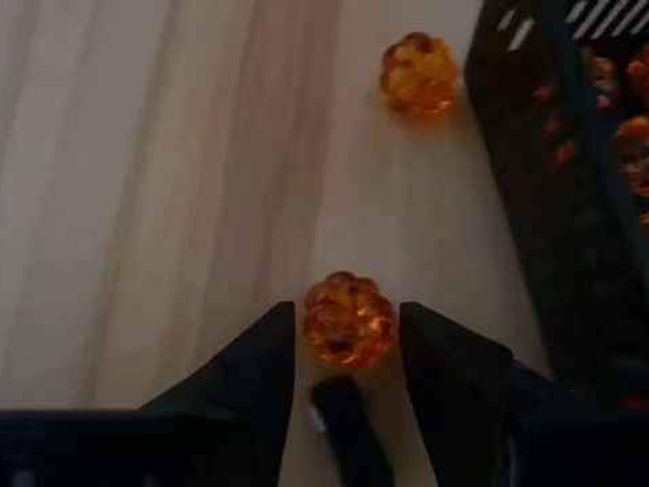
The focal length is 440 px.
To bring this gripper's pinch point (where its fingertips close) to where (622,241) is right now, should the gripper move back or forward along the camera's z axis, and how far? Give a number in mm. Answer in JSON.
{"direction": "back", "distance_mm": 23}

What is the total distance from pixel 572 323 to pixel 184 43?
0.429ft

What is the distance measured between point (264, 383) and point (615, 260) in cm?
7.5

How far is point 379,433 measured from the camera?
108mm

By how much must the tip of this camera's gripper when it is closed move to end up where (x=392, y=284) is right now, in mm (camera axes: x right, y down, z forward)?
(10, -9, 10)

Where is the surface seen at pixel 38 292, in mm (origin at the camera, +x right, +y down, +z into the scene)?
(-73, 13, 110)

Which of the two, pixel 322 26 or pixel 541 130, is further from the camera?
pixel 322 26

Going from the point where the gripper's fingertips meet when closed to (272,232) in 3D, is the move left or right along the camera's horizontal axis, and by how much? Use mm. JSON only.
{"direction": "left", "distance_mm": 23}

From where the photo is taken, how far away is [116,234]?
11.5 cm

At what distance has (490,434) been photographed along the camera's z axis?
2.58 inches

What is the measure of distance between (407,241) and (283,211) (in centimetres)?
3.6

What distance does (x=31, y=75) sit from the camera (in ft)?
0.402

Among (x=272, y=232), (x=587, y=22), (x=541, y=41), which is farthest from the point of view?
(x=587, y=22)

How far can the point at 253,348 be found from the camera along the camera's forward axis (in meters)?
0.076

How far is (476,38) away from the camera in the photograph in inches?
4.90

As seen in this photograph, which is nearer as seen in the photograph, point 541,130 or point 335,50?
point 541,130

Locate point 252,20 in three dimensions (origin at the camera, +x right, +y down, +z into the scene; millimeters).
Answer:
(-22, -68, 134)

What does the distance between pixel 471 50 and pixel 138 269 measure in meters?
0.113

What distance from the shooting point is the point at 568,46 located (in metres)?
0.097

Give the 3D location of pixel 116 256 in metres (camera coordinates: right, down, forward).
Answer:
(-0.054, 0.003, 0.114)

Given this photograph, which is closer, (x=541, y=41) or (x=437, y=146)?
(x=541, y=41)

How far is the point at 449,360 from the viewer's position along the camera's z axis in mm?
78

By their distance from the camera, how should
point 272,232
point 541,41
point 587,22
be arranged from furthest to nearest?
point 587,22 → point 272,232 → point 541,41

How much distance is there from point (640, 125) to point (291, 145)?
10.2 centimetres

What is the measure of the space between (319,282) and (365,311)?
1.9 centimetres

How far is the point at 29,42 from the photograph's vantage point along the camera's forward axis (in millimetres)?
125

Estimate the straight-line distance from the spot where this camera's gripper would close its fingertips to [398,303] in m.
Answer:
0.015
